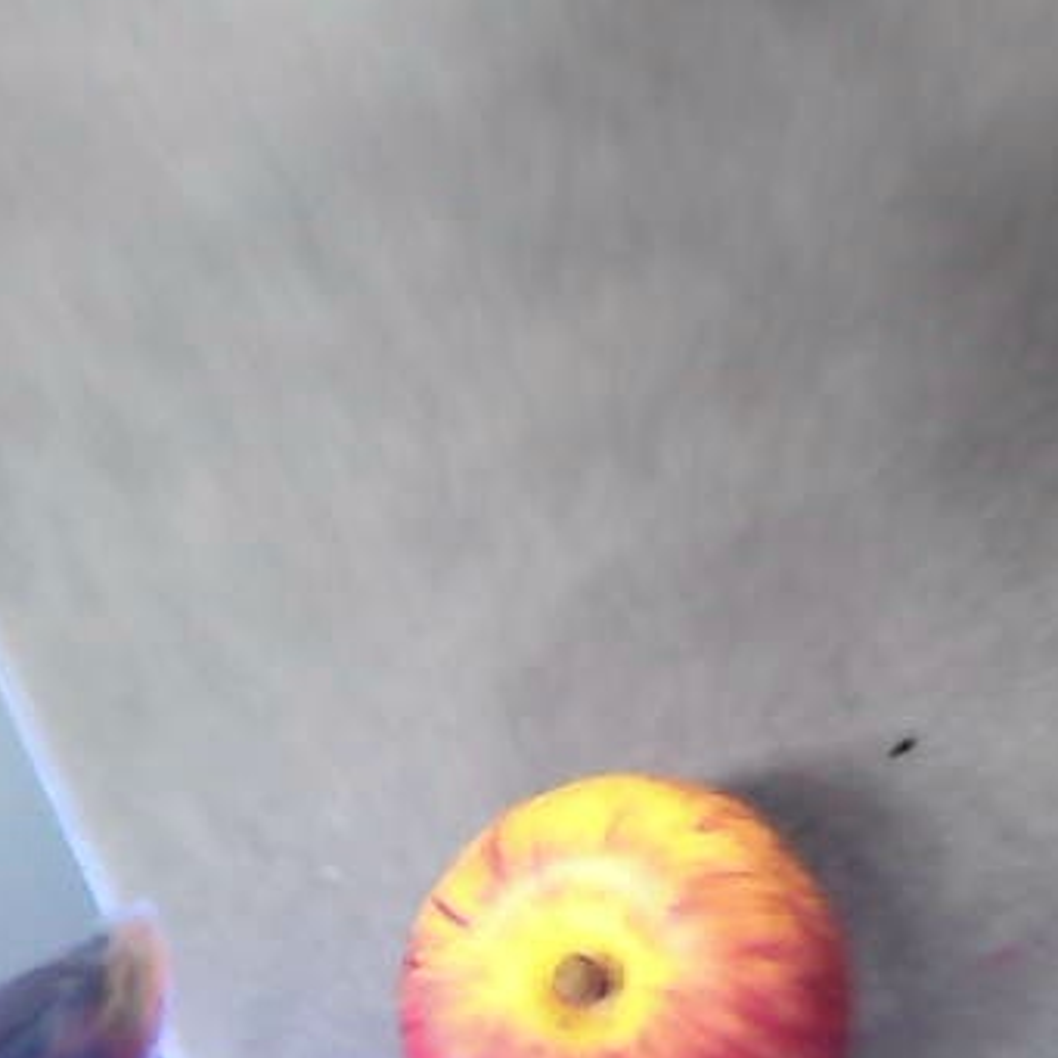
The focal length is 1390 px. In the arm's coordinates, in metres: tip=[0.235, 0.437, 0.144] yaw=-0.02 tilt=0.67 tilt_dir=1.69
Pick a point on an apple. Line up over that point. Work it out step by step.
Apple: at (625, 997)
Where the gripper would land: (699, 1006)
Offset right in the image ~ -0.010 m
Offset up in the image ~ 0.002 m
Image right, in the arm's axes = (cos(yaw), sin(yaw)) = (cos(-0.02), sin(-0.02)) = (1.000, -0.020)
Image up, in the arm's axes = (-sin(yaw), cos(yaw)) = (0.020, 1.000)
Move = offset right * image right + offset up * image up = -0.010 * (1.000, -0.020) + 0.002 * (0.020, 1.000) = (-0.010, 0.002) m
New position = tip + move = (0.235, 0.437) + (-0.010, 0.002) = (0.225, 0.439) m
Distance to move = sqrt((-0.010)**2 + 0.002**2) = 0.010 m
Lined up before the move (within 0.02 m)? 0.010 < 0.02, so yes
